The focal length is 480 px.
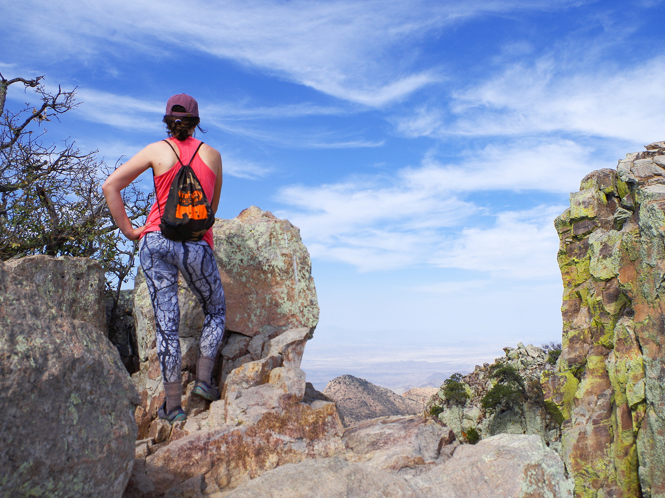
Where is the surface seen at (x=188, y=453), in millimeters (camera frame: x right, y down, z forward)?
(-1405, 1995, 4713)

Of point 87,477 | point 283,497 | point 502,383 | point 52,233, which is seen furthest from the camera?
point 502,383

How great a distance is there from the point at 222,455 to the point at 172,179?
308 cm

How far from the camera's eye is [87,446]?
3452 millimetres

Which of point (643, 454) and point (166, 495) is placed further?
point (643, 454)

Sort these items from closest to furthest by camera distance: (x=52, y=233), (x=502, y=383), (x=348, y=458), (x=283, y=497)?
(x=283, y=497)
(x=348, y=458)
(x=52, y=233)
(x=502, y=383)

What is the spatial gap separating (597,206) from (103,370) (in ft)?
34.4

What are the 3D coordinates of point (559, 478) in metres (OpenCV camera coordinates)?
(2.38, 2.41, 5.05)

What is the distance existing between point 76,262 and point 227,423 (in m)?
3.65

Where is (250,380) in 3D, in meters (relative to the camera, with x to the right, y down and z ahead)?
(-0.98, 1.57, 5.75)

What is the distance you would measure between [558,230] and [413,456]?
8368mm

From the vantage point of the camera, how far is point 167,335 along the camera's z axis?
5679 mm

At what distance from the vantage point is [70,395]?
3474 mm

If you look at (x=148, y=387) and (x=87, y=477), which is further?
(x=148, y=387)

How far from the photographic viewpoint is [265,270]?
289 inches

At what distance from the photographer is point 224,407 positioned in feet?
18.2

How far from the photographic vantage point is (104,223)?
9562mm

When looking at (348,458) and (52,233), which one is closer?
(348,458)

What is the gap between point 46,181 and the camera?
986 centimetres

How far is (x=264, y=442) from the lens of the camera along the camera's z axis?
500cm

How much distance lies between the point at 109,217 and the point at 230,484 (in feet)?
22.2

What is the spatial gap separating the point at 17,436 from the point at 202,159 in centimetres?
357

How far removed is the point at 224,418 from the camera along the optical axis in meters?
5.38
